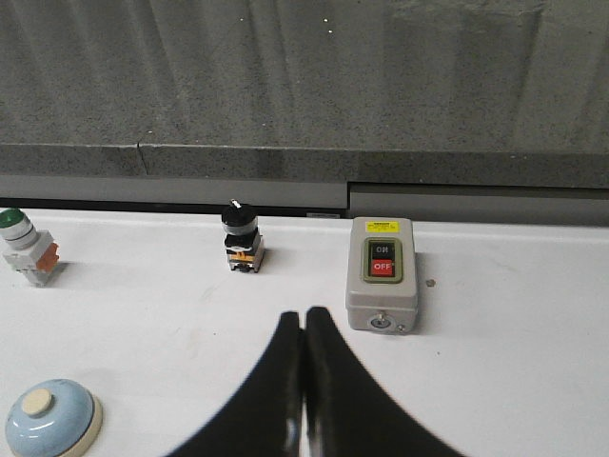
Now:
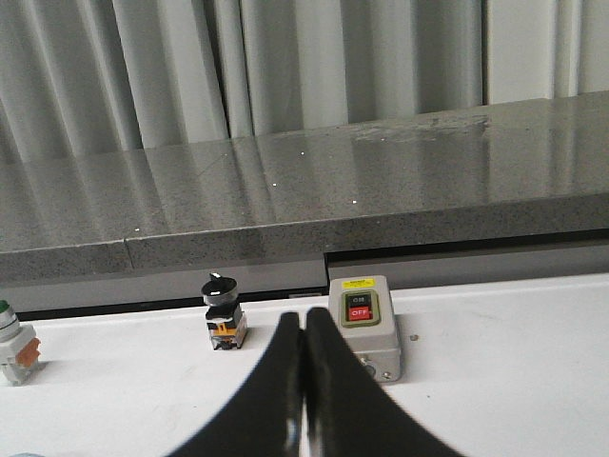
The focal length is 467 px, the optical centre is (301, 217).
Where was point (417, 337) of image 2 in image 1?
[434, 283]
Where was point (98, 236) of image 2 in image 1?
[108, 135]
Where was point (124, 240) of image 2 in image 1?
[137, 145]
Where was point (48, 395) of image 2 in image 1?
[71, 303]
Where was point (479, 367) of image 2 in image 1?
[491, 326]
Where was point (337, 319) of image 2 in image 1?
[359, 270]
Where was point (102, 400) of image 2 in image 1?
[124, 315]
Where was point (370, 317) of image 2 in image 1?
[392, 274]
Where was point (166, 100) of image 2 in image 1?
out of view
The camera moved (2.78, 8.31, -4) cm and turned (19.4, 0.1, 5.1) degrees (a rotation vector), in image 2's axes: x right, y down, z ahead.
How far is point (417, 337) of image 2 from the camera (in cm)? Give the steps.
In image 1: (434, 283)
Lens distortion: small
Corrected for the turn = (434, 283) rotated by (-19.4, -0.1, -5.1) degrees = (461, 445)
Disparity in y = 445 - 337 = 108 px
Pixels from centre = 445 - 217 = 228 px
Depth = (focal length × move down - pixels from centre × move ahead) / disparity = (467 × 8.31 - 228 × (-4)) / 108 = (3880.77 - (-912)) / 108 = 4792.77 / 108 = 44.4 cm
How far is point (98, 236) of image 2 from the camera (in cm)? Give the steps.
In image 1: (108, 135)
Lens distortion: small
Corrected for the turn = (108, 135) rotated by (-19.4, -0.1, -5.1) degrees = (107, 312)
Disparity in y = 312 - 236 = 76 px
Pixels from centre = 312 - 217 = 95 px
Depth = (focal length × move down - pixels from centre × move ahead) / disparity = (467 × 8.31 - 95 × (-4)) / 76 = (3880.77 - (-380)) / 76 = 4260.77 / 76 = 56.1 cm
